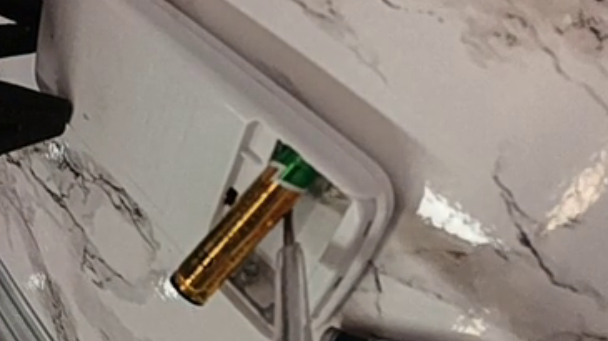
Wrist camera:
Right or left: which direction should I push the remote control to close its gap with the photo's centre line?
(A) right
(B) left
(A)
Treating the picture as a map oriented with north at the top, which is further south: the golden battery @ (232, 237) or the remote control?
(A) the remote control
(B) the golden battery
(B)
